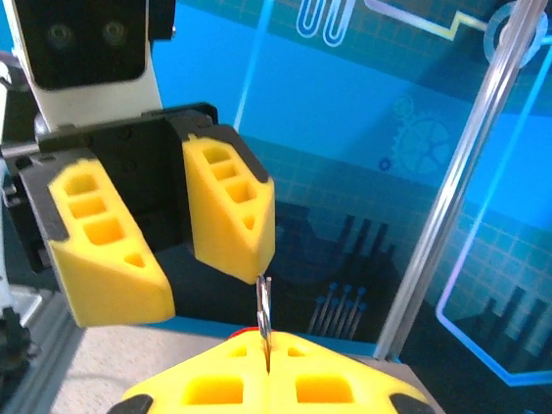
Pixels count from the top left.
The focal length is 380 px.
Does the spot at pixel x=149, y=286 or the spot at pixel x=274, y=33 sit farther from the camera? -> It's the spot at pixel x=274, y=33.
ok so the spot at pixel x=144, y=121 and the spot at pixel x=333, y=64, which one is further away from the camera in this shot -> My answer is the spot at pixel x=333, y=64.
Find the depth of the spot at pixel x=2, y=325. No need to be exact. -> 428 millimeters or so.
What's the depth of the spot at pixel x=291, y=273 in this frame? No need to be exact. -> Depth: 855 millimeters.
